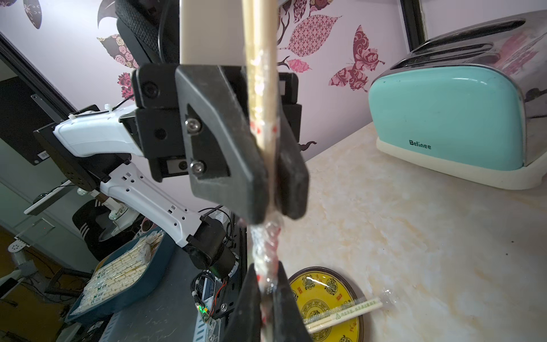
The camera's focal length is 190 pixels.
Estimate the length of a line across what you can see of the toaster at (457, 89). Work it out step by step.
Actual size ≈ 24.6 cm
Endpoints: (457, 30), (457, 176)
Size in pixels = 176 - 30 = 146 px
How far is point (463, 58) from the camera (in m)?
0.277
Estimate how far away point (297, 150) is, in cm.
6.1
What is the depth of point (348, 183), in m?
0.499
